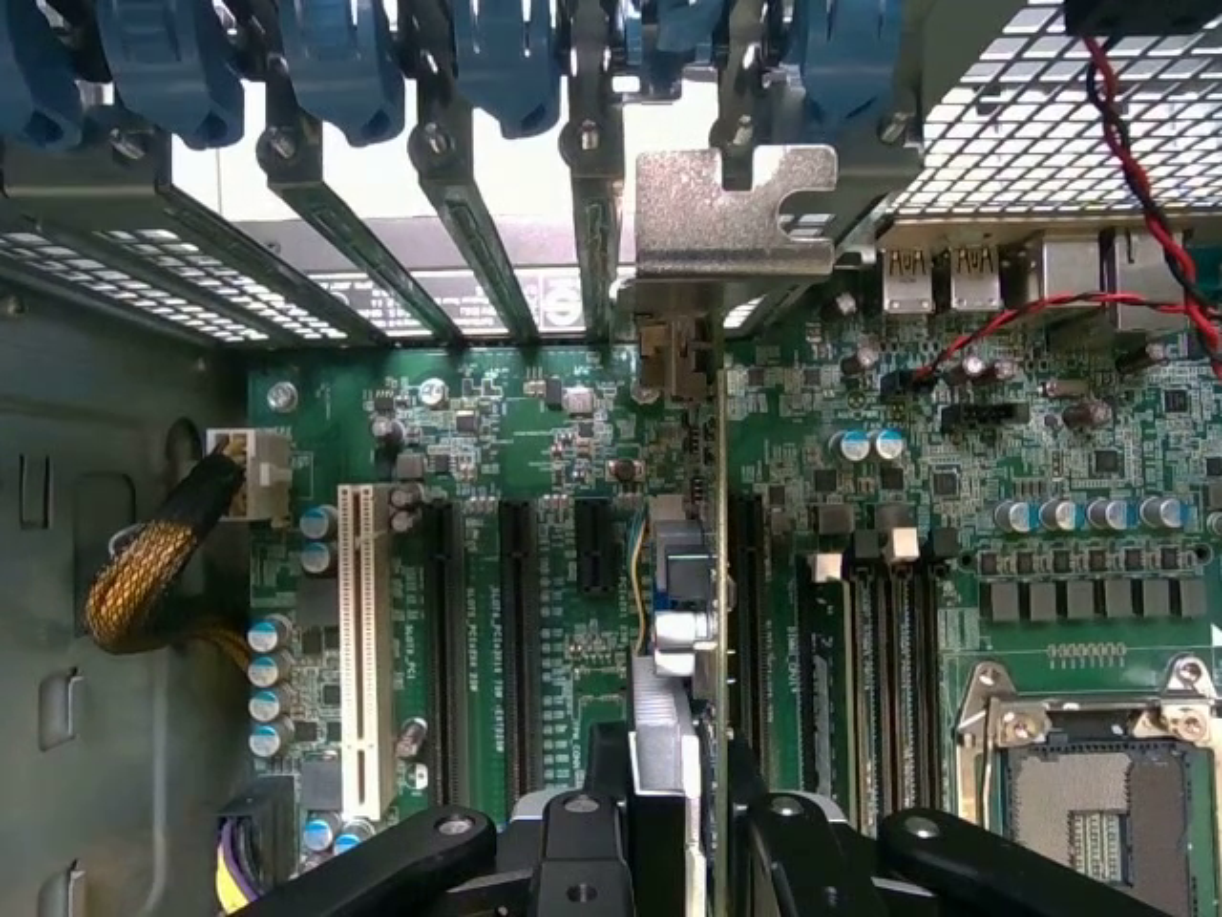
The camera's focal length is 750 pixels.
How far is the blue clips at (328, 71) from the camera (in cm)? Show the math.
Real span ≈ 1.3 cm
Opposite edges: (290, 81), (396, 55)
Apparent span = √((396 − 290)² + (81 − 55)²) = 109 px
Depth = focal length × real span ÷ apparent span = 750 × 1.3 ÷ 109 = 8.9 cm
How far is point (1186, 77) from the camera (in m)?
0.117
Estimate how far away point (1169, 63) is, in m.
0.113
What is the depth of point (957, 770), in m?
0.204
